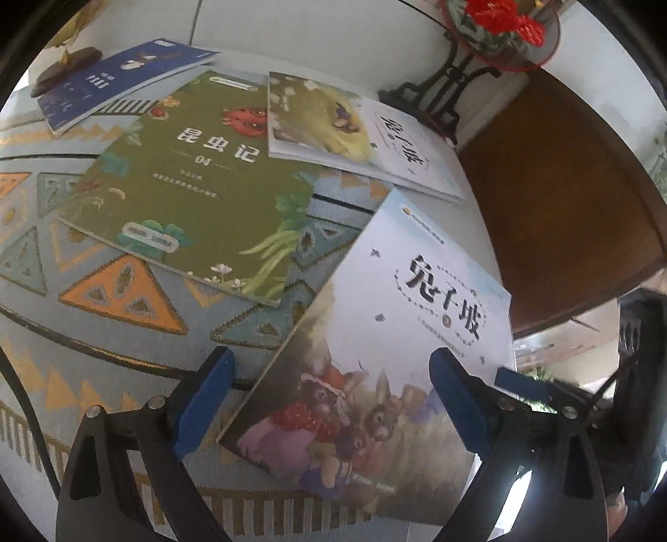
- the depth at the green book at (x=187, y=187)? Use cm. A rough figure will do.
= 13
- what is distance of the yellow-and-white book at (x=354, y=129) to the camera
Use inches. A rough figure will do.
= 9
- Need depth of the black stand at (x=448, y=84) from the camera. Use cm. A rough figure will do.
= 28
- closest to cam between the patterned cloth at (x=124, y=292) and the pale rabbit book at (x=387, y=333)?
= patterned cloth
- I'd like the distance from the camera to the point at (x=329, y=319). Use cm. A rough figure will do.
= 14
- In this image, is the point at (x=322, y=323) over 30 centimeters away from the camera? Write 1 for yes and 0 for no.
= 0
